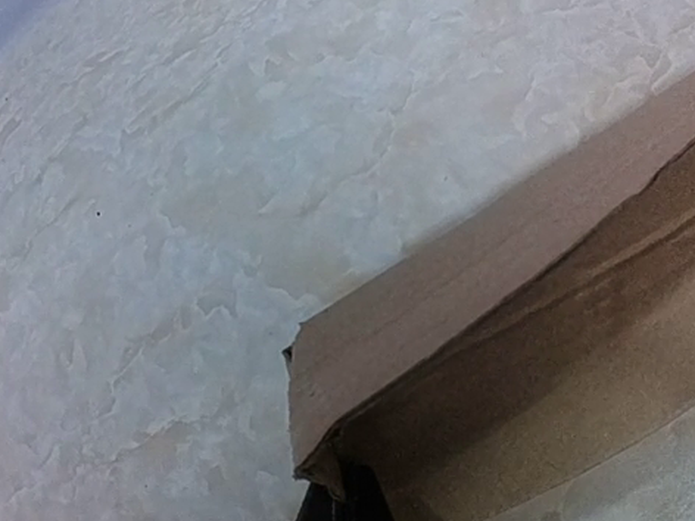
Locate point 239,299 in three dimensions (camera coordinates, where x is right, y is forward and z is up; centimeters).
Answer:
(-5.0, 23.6, -1.8)

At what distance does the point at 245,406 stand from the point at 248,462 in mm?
24

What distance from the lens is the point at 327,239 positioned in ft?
0.76

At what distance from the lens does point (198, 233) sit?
259 mm

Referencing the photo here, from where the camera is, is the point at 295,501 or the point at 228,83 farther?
the point at 228,83

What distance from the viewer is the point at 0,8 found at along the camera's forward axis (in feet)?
1.57

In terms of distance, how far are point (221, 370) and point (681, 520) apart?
196 mm

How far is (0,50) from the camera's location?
0.49 metres

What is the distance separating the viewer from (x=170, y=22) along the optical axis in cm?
35.1

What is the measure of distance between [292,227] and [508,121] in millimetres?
111

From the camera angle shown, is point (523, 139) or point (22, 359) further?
point (22, 359)

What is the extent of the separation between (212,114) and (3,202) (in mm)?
204

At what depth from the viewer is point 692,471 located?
0.14 metres

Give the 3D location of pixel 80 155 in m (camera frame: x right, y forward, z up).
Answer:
(-0.187, 0.327, 0.072)

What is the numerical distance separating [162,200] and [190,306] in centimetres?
7.1

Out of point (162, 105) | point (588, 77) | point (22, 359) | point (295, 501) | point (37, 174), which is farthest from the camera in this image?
point (37, 174)

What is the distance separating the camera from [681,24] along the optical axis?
20.6cm

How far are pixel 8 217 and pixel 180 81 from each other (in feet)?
0.57

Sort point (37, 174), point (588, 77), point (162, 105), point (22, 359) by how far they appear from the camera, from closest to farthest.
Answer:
point (588, 77)
point (22, 359)
point (162, 105)
point (37, 174)

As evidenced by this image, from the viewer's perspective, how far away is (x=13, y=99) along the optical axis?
41.2 centimetres

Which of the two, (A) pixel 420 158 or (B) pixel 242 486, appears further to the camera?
(A) pixel 420 158

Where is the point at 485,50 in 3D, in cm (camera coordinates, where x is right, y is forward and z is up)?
(7.0, 24.0, 10.4)

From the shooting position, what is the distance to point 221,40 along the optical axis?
317 mm
